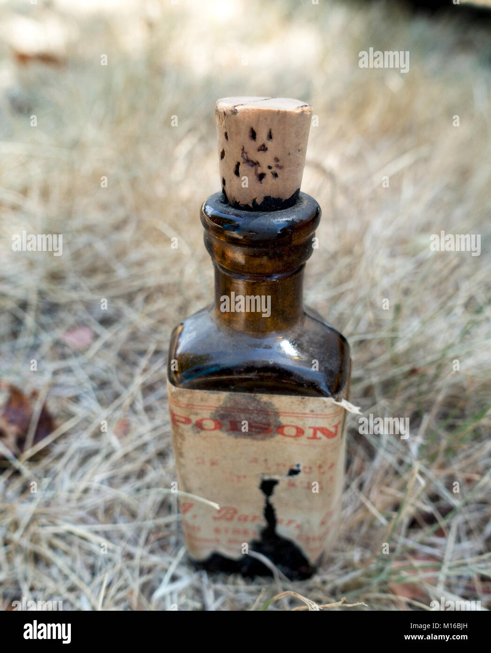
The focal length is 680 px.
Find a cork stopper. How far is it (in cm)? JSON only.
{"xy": [262, 150], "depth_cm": 10.8}
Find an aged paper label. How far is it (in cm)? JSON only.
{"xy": [251, 460], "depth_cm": 13.5}
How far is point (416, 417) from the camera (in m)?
0.183
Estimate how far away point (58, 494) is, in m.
0.171
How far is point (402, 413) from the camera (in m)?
0.181
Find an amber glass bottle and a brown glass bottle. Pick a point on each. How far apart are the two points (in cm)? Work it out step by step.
Amber glass bottle: at (259, 361), depth ≈ 12.1 cm
Brown glass bottle: at (262, 339), depth ≈ 12.3 cm
Gap across the image ≈ 0.4 cm
Depth gap = 12.3 - 12.1 = 0.2 cm
Total distance = sqrt(gap across the image^2 + depth gap^2) = sqrt(0.4^2 + 0.2^2) = 0.4 cm
